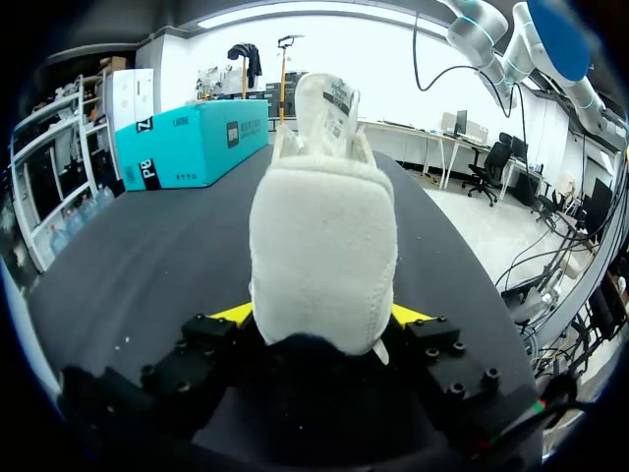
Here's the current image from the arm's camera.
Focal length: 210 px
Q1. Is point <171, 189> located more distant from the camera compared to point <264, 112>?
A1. No.

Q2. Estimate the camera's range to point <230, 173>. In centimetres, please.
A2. 39.7

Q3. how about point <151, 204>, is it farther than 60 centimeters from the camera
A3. No.

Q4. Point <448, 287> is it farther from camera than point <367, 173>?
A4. Yes.

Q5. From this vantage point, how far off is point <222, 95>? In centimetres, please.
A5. 232.5

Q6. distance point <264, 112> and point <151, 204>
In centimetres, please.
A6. 45.5

